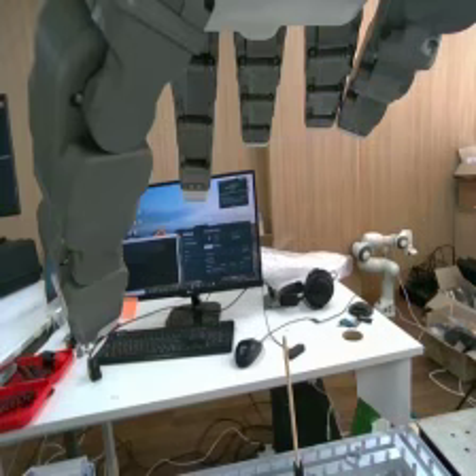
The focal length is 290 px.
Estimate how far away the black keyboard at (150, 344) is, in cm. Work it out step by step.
Physical span ≈ 42.9 cm
Endpoints: (101, 350), (232, 336)
Apparent span = √((232 − 101)² + (350 − 336)²) = 132 px
Depth = focal length × physical span ÷ apparent span = 290 × 42.9 ÷ 132 = 94.2 cm
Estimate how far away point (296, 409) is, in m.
1.042
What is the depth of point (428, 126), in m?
2.801
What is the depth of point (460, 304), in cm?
210.4
